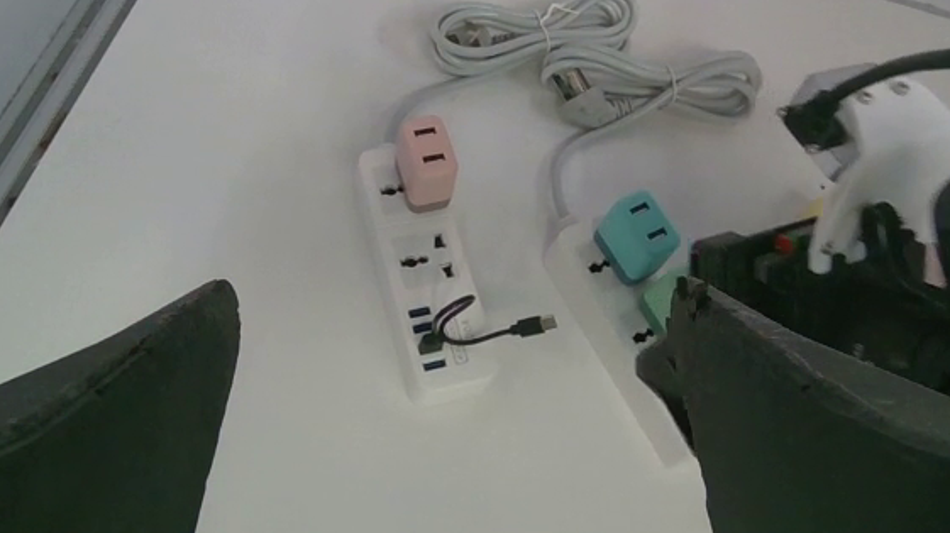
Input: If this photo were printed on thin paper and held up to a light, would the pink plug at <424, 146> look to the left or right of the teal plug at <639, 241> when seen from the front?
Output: Left.
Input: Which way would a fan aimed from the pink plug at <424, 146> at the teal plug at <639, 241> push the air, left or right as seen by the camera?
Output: Right.
